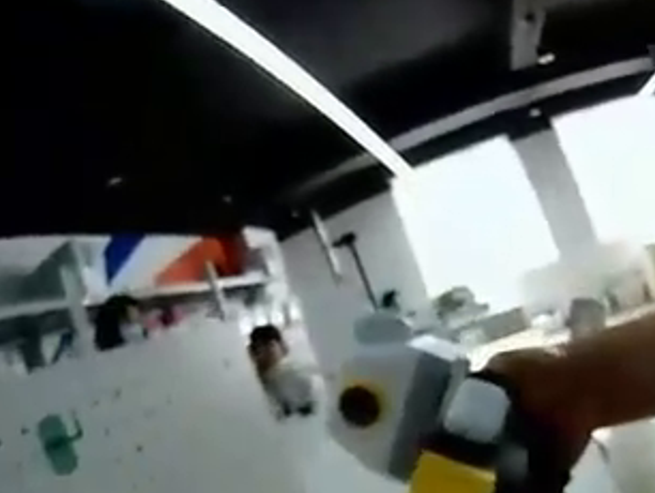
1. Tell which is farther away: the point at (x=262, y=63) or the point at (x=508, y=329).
the point at (x=508, y=329)
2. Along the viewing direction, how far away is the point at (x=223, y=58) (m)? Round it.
2.8m
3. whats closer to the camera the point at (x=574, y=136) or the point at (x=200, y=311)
the point at (x=200, y=311)
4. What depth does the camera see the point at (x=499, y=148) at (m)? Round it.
5.3m
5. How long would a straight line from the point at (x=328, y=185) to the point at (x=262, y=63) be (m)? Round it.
3.4m
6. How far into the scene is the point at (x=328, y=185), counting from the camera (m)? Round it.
5.8m
